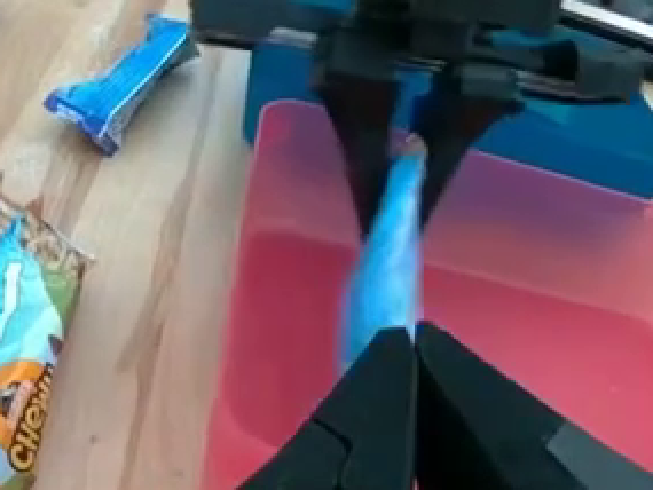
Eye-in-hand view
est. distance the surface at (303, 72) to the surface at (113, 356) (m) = 0.162
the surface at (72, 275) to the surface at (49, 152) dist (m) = 0.102
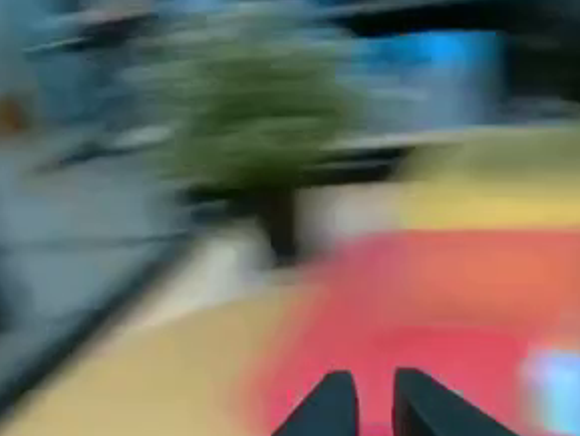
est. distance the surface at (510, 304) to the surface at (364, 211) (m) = 0.282
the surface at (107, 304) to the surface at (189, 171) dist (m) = 0.167
